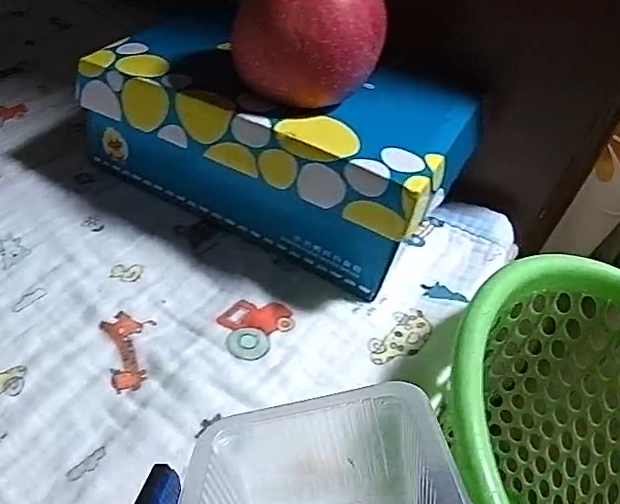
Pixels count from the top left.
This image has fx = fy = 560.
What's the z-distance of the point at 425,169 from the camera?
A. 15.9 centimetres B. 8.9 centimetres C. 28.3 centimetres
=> C
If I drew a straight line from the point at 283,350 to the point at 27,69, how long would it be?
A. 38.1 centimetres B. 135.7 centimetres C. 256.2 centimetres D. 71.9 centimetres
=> A
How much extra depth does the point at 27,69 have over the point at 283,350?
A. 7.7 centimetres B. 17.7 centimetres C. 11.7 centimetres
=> B
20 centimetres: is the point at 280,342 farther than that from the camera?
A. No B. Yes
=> B
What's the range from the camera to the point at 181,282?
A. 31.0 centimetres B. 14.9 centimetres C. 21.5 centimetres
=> A
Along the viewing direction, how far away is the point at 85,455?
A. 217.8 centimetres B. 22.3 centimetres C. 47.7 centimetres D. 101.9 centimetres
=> B
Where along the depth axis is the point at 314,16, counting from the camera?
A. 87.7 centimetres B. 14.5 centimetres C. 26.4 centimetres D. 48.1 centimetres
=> C
